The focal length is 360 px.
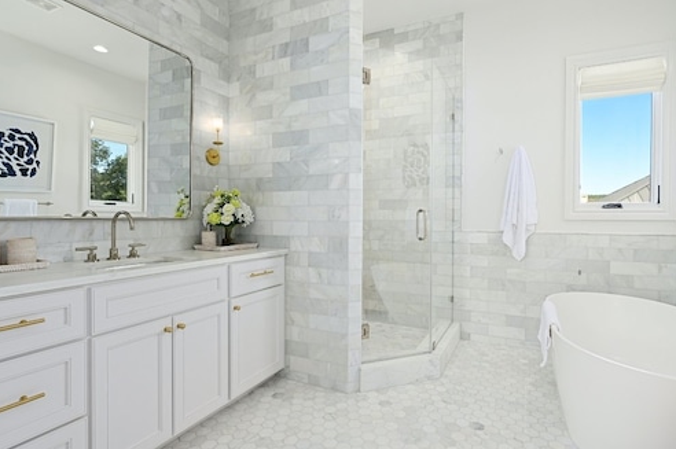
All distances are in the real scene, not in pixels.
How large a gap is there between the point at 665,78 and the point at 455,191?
1.79 meters

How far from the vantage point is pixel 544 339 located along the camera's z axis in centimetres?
199

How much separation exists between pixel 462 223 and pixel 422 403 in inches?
66.1

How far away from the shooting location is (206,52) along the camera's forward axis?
2647 millimetres

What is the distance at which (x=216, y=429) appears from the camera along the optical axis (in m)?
2.03

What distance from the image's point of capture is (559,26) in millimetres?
2823

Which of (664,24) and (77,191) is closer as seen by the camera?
(77,191)

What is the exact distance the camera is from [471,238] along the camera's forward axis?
10.6 ft

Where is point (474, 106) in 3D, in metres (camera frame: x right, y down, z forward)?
(1.27, -1.09, 3.18)

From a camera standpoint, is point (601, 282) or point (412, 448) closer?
point (412, 448)

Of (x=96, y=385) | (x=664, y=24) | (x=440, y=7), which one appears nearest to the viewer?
(x=96, y=385)

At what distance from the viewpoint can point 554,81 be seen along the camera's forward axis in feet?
9.35

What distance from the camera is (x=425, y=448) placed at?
1.77 metres

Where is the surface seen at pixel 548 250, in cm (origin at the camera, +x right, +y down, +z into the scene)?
(181, 22, 292)

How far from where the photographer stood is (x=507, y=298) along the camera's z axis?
3.08 meters

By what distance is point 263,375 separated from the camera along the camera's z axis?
93.6 inches

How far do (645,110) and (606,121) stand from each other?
0.89 ft

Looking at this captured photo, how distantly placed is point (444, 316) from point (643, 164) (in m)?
2.05

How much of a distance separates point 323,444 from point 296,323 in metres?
0.84

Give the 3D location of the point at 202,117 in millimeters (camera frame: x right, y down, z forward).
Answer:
(-937, -762, 2636)

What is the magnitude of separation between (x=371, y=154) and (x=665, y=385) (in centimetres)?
232

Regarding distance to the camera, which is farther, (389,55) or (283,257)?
(389,55)

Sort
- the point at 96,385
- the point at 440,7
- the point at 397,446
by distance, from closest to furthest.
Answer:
the point at 96,385 < the point at 397,446 < the point at 440,7
